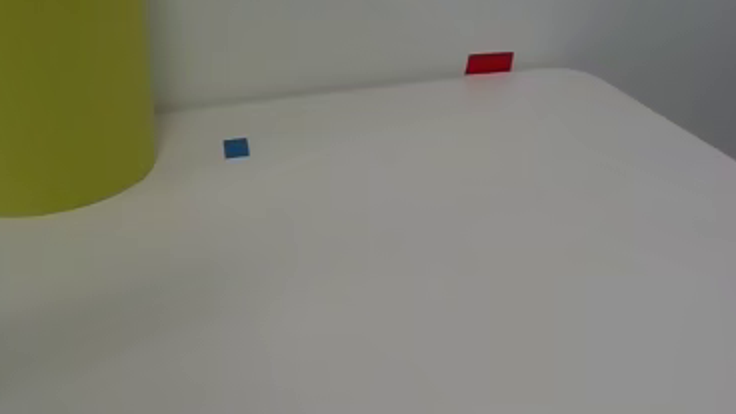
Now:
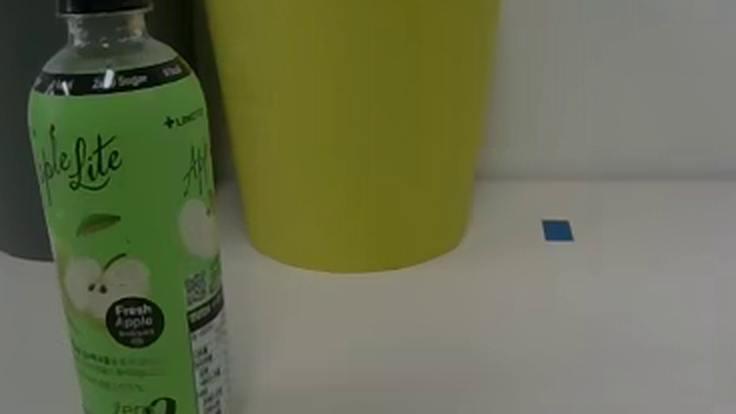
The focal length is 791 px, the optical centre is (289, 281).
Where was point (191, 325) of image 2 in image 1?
out of view
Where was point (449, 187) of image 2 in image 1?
[124, 121]
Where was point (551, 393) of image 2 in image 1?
[221, 289]
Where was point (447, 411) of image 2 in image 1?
[132, 320]
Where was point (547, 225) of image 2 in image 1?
[227, 144]
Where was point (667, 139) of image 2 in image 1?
[324, 54]
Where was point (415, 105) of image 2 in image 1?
[73, 49]
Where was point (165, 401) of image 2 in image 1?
out of view
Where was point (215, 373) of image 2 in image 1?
out of view
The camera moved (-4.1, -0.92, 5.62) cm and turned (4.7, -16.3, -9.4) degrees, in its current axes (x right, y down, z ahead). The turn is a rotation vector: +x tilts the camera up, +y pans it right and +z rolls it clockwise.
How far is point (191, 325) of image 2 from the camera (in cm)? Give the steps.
Same point in image 1: out of view, so can't triangulate
Depth by eye ≈ 29.4 cm
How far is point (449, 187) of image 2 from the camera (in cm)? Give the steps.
Same point in image 1: (124, 121)
Lens distortion: small
With the camera's turn undone = (124, 121) rotated by (-4.7, 16.3, 9.4) degrees = (374, 184)
Shift in x = 374 - 449 = -75 px
Pixels from centre = 374 - 289 = 85 px
Depth = (focal length × move right - pixels from centre × move ahead) / shift = (791 × (-4.1) - 85 × 5.62) / (-75) = (-3243.1 - 477.7) / (-75) = -3720.8 / (-75) = 49.6 cm
